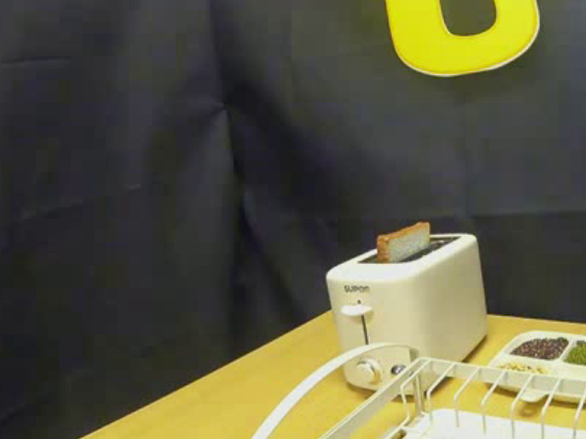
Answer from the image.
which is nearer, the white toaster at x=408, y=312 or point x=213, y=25 The white toaster at x=408, y=312.
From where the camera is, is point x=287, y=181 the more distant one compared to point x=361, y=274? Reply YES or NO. YES.
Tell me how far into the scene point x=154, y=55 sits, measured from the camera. 96.0 centimetres.
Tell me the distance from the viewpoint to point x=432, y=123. 78.5 centimetres.
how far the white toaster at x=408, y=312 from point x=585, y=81 49.9 centimetres.
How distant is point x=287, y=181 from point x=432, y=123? 35.2 centimetres.
